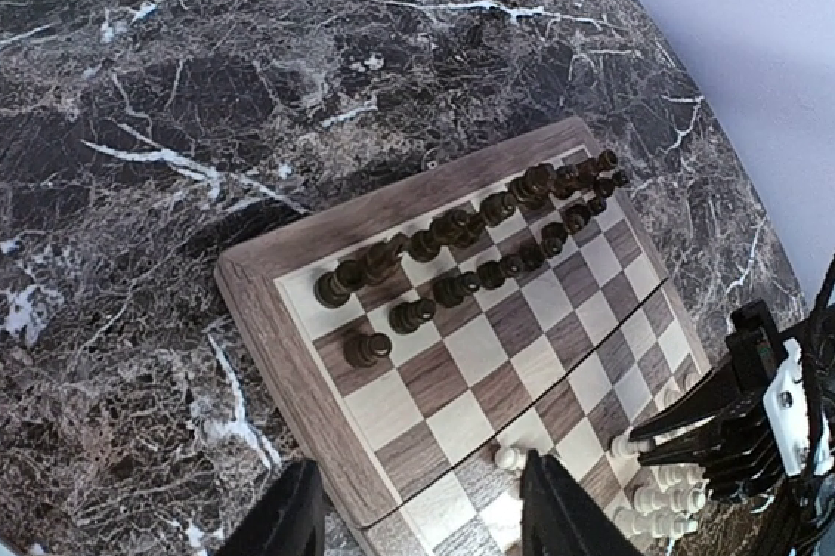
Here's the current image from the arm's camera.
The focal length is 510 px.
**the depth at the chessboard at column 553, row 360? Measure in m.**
Around 0.279 metres.

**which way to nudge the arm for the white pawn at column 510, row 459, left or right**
Right.

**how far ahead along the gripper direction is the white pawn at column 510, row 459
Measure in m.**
Around 0.099 metres.

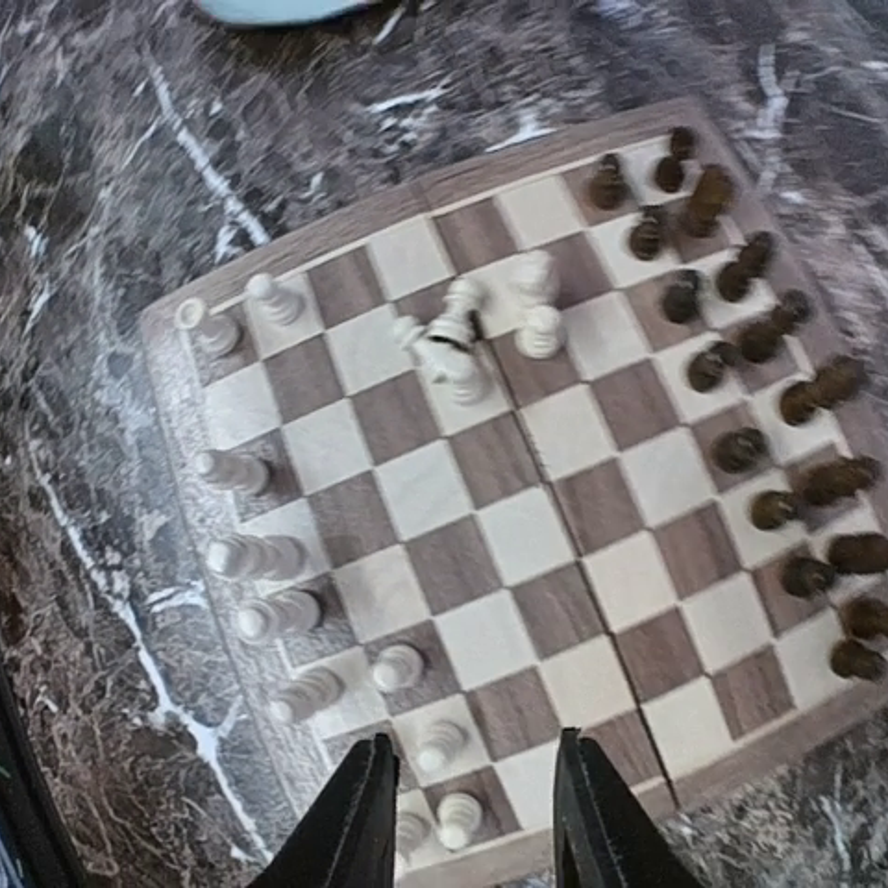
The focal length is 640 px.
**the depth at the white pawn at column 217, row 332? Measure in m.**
Around 0.245 metres.

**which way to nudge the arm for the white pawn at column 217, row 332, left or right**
Left.

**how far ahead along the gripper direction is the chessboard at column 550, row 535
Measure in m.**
Around 0.133 metres.

